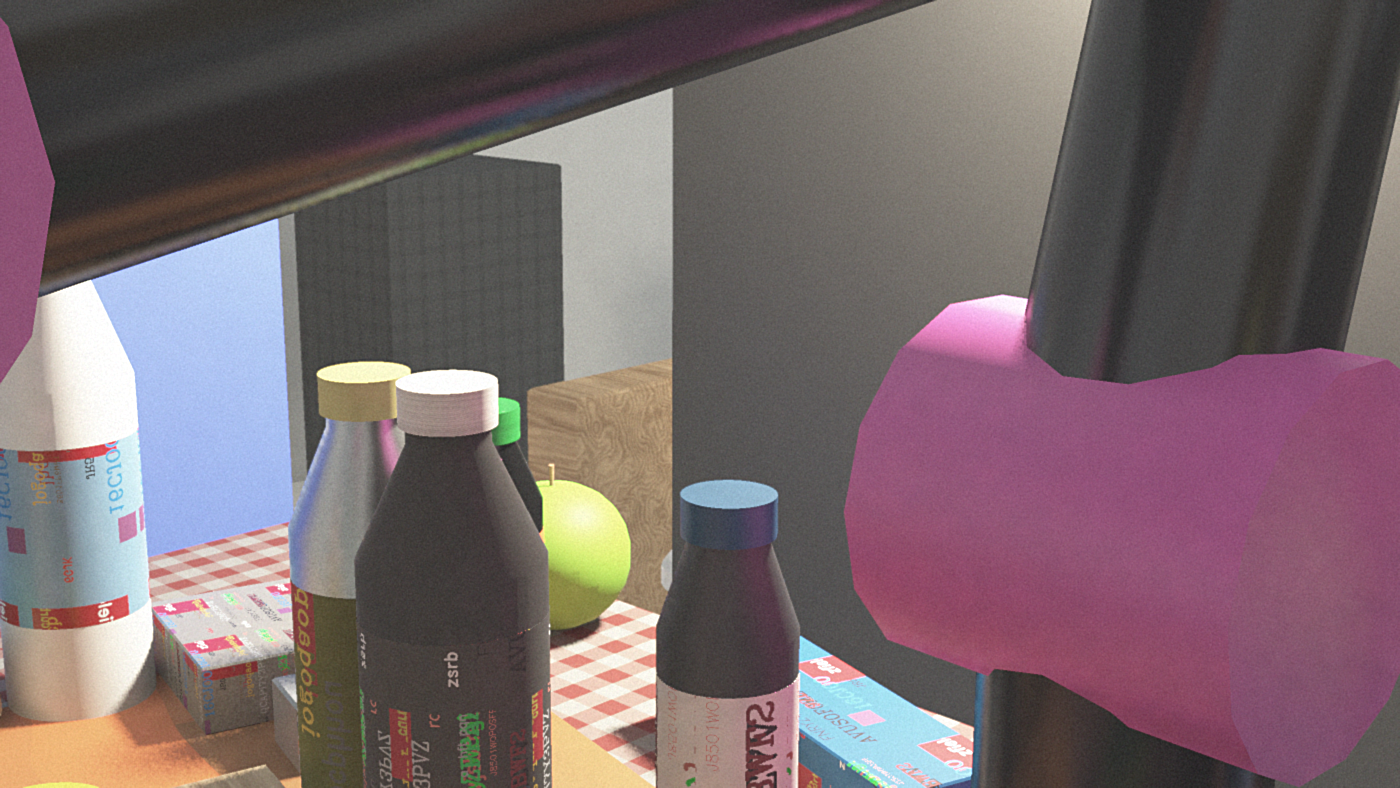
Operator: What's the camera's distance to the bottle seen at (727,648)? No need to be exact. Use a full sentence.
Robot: The bottle seen at (727,648) sits 20 inches from the camera.
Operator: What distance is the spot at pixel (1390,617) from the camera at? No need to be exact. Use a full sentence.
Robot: Measured from the camera, the spot at pixel (1390,617) is 17 inches away.
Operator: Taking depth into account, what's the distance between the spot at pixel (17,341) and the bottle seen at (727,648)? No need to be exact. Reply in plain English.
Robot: Straight-line distance, the spot at pixel (17,341) to the bottle seen at (727,648): 11 inches.
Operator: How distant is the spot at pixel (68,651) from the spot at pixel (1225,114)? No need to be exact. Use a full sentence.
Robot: The spot at pixel (1225,114) and the spot at pixel (68,651) sit about 20 inches from each other.
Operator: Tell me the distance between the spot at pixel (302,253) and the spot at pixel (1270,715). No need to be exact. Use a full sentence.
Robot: The segment joining the spot at pixel (302,253) and the spot at pixel (1270,715) has a length of 104 inches.
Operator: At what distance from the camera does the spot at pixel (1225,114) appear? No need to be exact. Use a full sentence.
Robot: Relative to the camera, the spot at pixel (1225,114) sits at a depth of 16 inches.
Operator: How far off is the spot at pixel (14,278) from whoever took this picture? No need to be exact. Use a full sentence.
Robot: The camera is separated from the spot at pixel (14,278) by 10 inches.
